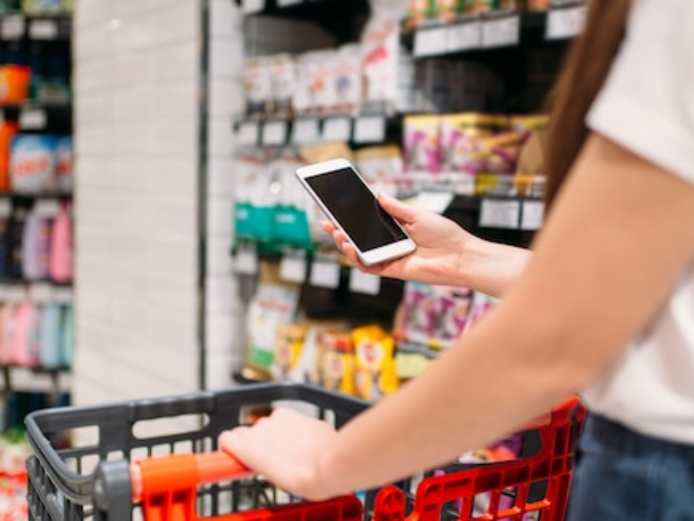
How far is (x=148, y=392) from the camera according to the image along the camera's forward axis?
9.96 feet

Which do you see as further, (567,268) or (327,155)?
(327,155)

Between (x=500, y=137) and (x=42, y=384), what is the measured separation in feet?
7.45

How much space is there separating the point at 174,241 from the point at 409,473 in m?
2.24

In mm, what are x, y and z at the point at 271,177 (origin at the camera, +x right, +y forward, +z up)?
(-216, 2553, 236)

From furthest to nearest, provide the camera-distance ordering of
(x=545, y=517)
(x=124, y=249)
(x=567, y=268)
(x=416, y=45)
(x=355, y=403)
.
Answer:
(x=124, y=249), (x=416, y=45), (x=355, y=403), (x=545, y=517), (x=567, y=268)

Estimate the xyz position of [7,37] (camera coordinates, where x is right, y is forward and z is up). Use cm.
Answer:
(-130, 340, 85)

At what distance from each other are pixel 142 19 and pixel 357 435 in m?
2.50

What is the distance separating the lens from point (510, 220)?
1860 mm

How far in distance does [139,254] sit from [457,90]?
132 centimetres

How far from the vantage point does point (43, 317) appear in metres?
3.53

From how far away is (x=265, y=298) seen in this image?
2.65 m

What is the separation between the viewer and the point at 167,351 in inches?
115

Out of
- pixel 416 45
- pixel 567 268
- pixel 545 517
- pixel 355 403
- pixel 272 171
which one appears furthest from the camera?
pixel 272 171

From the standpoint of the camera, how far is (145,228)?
118 inches

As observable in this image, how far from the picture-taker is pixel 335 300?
8.96 feet

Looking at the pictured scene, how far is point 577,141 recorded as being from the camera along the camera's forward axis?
706mm

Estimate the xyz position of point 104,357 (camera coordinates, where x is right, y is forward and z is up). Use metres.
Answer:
(-0.88, 3.26, -0.35)

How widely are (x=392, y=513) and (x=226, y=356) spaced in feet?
6.45

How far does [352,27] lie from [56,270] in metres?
1.54

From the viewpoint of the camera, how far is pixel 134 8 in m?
2.97

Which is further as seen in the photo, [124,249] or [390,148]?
[124,249]

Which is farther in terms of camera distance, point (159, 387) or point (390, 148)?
point (159, 387)
